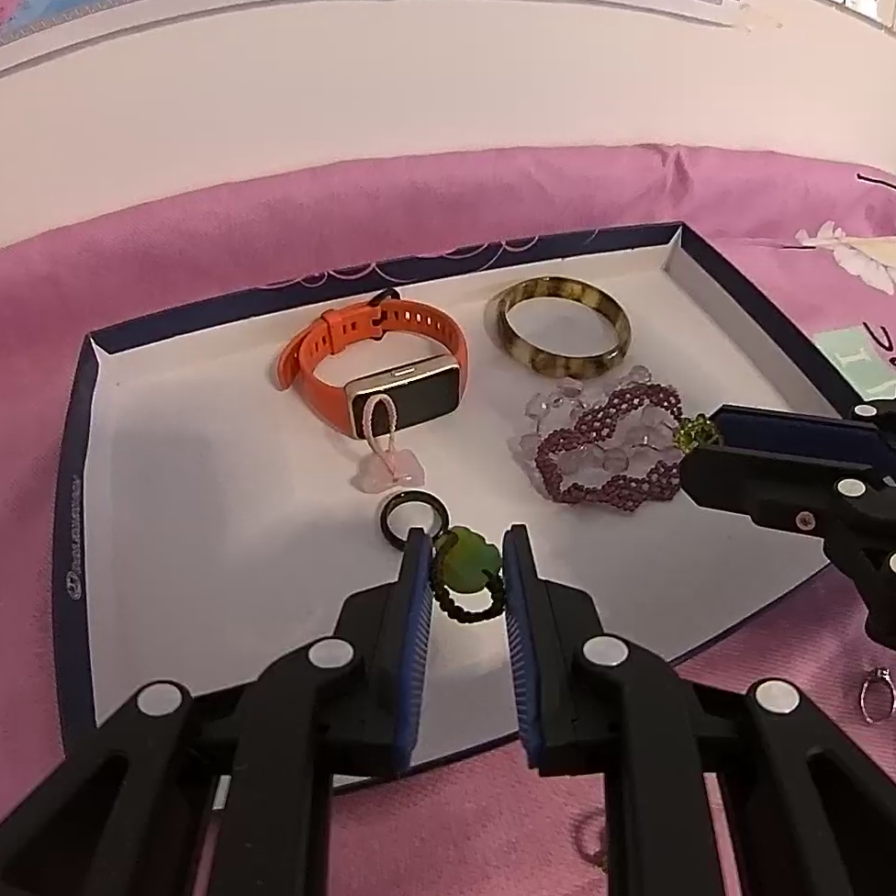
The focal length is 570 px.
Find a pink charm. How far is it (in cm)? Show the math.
Pixel: (389, 465)
Endpoints: (375, 394), (390, 489)
Span in pixels = sqrt((390 - 375)^2 + (489 - 394)^2) = 96 px
Real span ≈ 3.3 cm
Distance from the camera = focal length * real span / span in pixels = 570 * 3.3 / 96 = 19.6 cm
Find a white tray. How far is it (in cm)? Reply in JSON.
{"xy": [216, 536], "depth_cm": 17.2}
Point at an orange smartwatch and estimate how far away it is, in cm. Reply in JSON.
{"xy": [424, 391], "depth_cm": 19.9}
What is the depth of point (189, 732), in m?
0.062
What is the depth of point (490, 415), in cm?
21.6
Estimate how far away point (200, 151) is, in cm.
24.7
